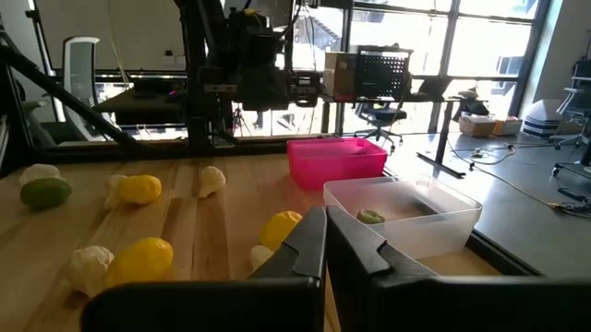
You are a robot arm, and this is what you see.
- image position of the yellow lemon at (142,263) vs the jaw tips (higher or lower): lower
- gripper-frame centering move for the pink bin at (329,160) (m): right: 0.040, then down: 0.126
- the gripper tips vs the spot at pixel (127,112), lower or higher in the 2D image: lower
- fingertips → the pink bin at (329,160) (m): 0.446
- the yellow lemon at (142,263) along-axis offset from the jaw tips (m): 0.150
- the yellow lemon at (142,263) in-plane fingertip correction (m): left: 0.169, then down: 0.140
